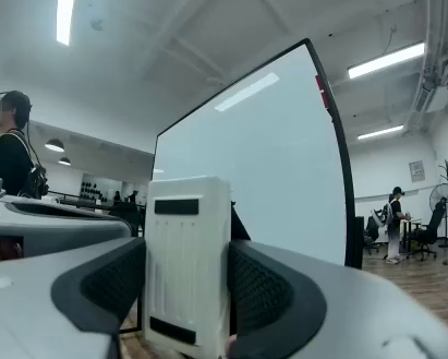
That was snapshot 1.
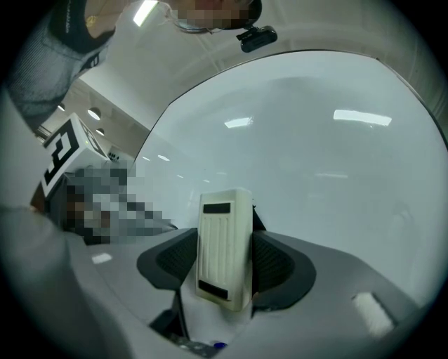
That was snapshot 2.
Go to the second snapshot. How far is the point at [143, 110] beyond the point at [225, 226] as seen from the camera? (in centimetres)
179.2 centimetres.
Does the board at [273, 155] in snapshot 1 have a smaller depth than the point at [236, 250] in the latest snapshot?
No.
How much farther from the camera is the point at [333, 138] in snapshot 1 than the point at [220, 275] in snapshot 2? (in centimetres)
35.2 centimetres.
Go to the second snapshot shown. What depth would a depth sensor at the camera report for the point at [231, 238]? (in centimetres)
8.6 centimetres.
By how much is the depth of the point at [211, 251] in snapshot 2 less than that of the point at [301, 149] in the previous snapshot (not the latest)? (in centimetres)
40.8 centimetres.
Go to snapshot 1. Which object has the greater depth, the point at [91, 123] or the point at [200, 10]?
The point at [91, 123].
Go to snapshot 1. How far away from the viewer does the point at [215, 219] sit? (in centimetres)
9.1 centimetres.
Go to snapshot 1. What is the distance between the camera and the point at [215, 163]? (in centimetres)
75.8 centimetres.
